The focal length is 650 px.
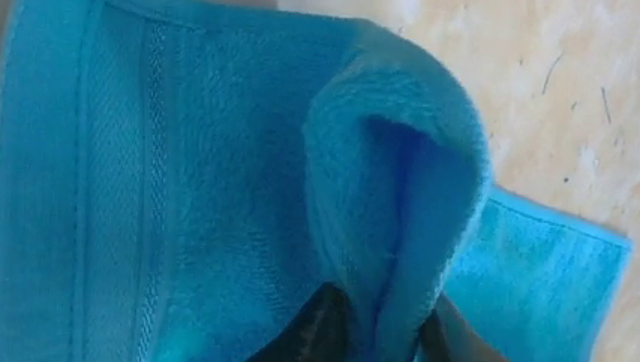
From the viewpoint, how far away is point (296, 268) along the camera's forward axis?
0.524 ft

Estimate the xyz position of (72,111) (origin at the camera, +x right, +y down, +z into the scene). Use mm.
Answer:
(-48, -13, 133)

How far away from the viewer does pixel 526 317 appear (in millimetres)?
285

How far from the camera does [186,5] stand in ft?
0.468

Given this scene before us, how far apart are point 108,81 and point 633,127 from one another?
264mm

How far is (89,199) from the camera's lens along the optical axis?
13.9 centimetres

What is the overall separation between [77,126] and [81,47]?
1.6 cm

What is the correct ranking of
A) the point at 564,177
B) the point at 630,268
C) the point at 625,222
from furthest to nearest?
the point at 630,268
the point at 625,222
the point at 564,177

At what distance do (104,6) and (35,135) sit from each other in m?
0.028

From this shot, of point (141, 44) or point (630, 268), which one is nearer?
point (141, 44)

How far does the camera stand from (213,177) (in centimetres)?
15.1

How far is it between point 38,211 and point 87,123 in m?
0.020

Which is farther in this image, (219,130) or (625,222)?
(625,222)

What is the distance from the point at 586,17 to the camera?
25.1cm

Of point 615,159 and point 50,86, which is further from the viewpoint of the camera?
point 615,159

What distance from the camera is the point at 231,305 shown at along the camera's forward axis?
0.158 meters

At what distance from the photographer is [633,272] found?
0.377 meters

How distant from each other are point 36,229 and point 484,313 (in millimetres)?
181

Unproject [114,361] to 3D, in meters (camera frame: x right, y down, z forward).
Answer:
(-0.046, 0.041, 0.149)

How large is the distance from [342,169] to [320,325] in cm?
3.5

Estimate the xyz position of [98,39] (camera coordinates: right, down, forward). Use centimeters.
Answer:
(-4.3, -2.8, 13.3)

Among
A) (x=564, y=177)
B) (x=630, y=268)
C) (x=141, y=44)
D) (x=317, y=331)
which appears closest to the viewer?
(x=317, y=331)

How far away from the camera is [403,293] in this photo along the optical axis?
5.21 inches
